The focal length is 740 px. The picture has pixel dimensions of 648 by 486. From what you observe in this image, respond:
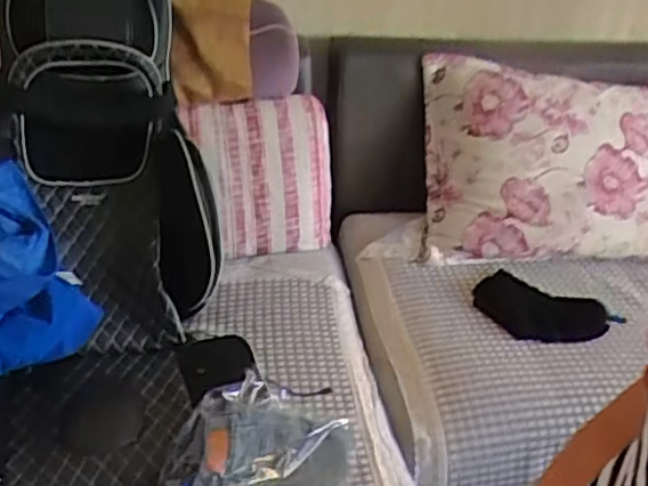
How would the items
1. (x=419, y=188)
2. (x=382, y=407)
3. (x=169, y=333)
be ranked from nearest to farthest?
(x=382, y=407)
(x=169, y=333)
(x=419, y=188)

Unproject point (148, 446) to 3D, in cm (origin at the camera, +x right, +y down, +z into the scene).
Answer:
(-29.8, 34.7, 127.3)

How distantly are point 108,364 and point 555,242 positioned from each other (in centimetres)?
99.2

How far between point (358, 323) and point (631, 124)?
764 mm

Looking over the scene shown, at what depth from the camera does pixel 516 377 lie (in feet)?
4.89

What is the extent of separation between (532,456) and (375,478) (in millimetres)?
369

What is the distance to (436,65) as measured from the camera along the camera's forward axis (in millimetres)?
1611

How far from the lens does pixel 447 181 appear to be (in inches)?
65.68

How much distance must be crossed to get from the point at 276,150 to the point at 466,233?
47.8 centimetres

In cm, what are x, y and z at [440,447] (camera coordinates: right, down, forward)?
(21.8, 38.2, 136.6)

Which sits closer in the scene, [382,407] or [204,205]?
[382,407]

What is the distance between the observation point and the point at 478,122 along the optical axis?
5.335 ft

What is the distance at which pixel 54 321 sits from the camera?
1451mm

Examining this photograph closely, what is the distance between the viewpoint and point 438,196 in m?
1.68

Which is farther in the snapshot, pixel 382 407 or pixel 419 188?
pixel 419 188

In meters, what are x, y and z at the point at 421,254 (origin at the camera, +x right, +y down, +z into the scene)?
(0.225, 0.028, 1.695)

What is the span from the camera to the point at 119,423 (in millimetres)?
1323

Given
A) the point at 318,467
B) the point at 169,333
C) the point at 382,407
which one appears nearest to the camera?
the point at 318,467

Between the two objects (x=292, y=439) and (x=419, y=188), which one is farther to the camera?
(x=419, y=188)

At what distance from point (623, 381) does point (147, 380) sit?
964 millimetres

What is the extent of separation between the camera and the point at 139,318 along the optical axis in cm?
153.9

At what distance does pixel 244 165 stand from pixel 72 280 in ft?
1.43

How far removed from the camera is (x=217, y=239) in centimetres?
182.0
